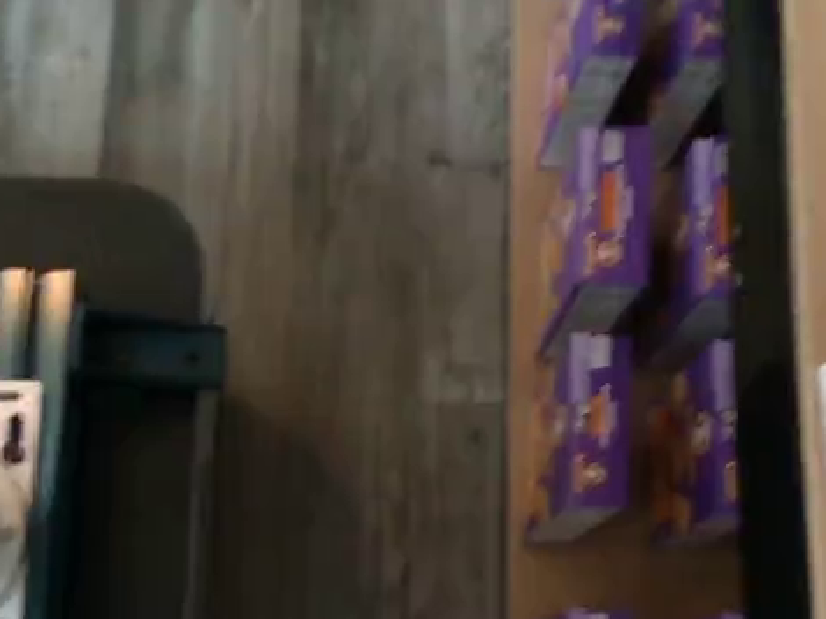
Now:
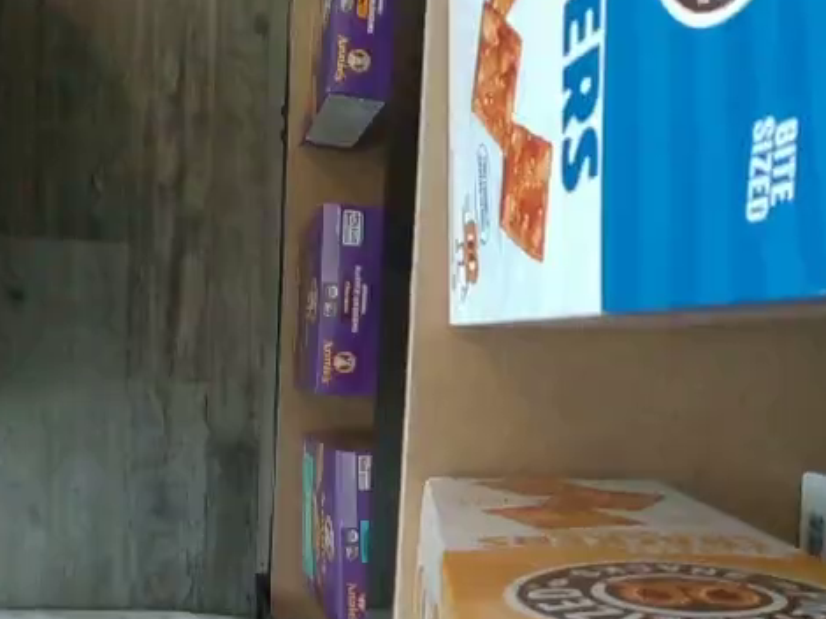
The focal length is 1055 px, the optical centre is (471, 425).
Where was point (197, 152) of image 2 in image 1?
[419, 555]
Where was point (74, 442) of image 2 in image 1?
out of view
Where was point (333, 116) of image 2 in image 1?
[568, 518]
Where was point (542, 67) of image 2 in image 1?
out of view
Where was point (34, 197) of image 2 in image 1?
[272, 610]
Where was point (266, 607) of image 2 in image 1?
out of view
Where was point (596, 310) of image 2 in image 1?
out of view
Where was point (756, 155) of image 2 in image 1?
out of view
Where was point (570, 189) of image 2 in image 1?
out of view
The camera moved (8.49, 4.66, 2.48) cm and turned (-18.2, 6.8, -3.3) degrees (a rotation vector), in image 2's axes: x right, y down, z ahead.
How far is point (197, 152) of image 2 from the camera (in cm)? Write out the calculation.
Match in image 1: (419, 555)
Lens distortion: small
With the camera's turn undone = (419, 555) rotated by (18.2, -6.8, 3.3) degrees = (292, 209)
Shift in x = 292 - 197 = 95 px
Pixels from centre = 292 - 471 = -179 px
Depth = (focal length * move right - pixels from centre * move ahead) / shift = (1055 * 8.49 - (-179) * 2.48) / 95 = (8956.95 - (-443.92)) / 95 = 9400.87 / 95 = 99.0 cm
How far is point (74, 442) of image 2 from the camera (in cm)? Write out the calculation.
Match in image 1: out of view, so can't triangulate
Depth by eye: about 99.4 cm
